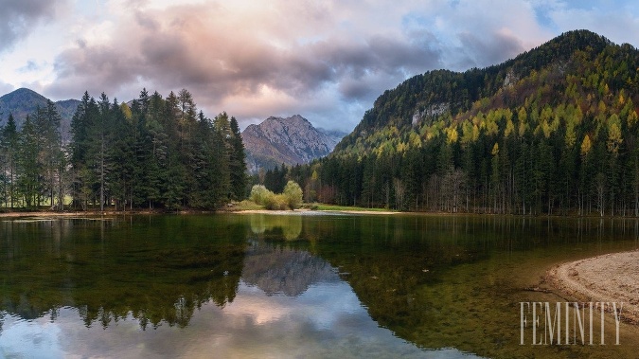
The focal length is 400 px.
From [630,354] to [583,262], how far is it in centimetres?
1682

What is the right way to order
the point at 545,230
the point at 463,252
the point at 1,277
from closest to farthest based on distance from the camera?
1. the point at 1,277
2. the point at 463,252
3. the point at 545,230

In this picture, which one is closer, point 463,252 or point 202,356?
point 202,356

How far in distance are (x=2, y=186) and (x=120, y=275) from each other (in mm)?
78322

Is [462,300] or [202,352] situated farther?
[462,300]

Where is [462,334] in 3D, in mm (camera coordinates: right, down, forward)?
(4683, 5086, 12977)

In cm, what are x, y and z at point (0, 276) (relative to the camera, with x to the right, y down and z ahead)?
(-1677, 508, 2083)

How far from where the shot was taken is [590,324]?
13.8 m

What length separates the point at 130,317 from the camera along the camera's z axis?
566 inches

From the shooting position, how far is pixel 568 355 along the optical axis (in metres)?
11.2

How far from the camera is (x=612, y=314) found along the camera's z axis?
1477cm

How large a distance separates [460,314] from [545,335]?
302cm

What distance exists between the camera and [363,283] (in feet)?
67.4

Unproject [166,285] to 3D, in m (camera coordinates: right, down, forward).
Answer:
(-7.44, 5.14, 19.22)

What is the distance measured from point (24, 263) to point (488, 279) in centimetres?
2756

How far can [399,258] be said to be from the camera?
94.2 feet

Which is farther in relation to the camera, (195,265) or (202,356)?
(195,265)

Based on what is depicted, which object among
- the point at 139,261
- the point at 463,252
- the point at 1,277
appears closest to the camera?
the point at 1,277

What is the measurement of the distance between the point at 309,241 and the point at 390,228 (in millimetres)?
20628

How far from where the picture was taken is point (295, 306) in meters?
16.7

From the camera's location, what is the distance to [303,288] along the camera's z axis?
1986cm

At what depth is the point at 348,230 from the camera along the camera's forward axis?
52812mm

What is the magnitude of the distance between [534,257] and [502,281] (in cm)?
1103
